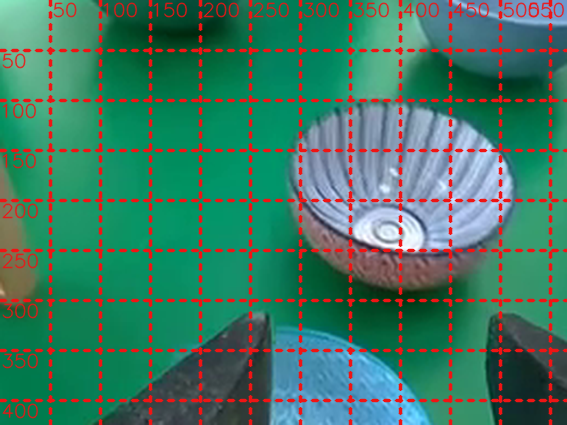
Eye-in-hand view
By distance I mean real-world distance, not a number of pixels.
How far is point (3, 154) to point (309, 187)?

Somewhere around 20.1 centimeters.

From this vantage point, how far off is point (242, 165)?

Depth: 45.4 centimeters.

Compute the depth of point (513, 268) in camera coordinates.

The depth is 40.1 centimeters.

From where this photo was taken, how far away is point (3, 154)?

I'd estimate 45.1 centimeters.

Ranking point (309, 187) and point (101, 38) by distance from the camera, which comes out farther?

Looks like point (101, 38).

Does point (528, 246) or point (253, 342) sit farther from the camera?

That's point (528, 246).

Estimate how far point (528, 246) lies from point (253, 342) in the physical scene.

Best guess: 35.4 centimeters.

